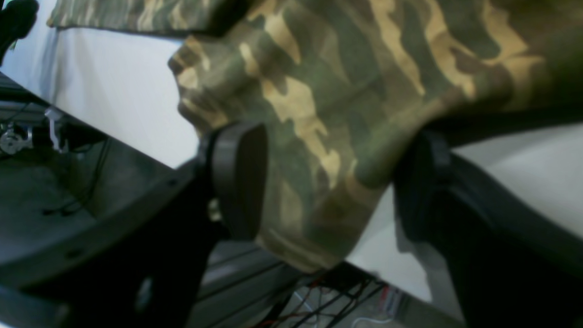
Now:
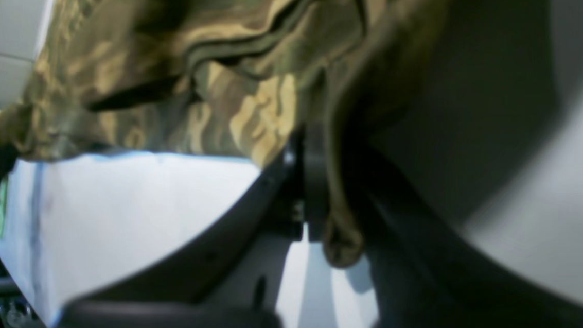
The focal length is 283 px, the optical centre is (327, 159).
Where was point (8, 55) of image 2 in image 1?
out of view
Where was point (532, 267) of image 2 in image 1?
out of view
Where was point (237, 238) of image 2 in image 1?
on the gripper
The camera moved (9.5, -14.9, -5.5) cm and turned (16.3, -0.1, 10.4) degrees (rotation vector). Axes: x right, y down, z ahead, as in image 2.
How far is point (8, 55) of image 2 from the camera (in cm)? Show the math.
Same point in image 1: out of view, so can't triangulate
Depth ≈ 53.1 cm
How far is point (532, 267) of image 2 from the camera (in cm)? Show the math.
Same point in image 1: out of view, so can't triangulate
Depth ≈ 9.7 cm
